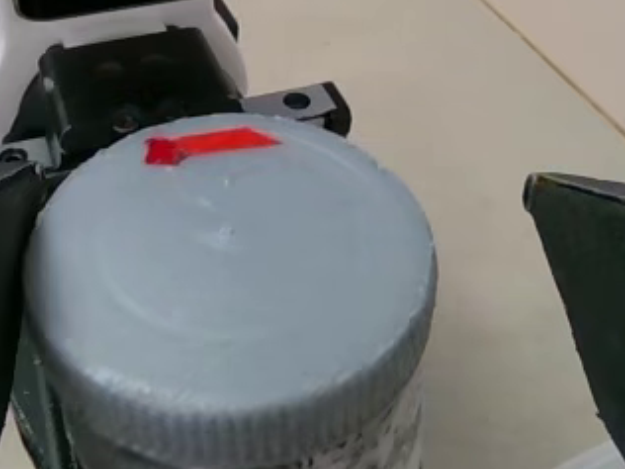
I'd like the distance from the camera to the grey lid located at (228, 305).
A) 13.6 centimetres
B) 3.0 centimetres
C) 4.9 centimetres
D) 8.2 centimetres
D
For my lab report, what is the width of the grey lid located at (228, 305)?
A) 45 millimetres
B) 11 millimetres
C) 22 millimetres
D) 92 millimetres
A
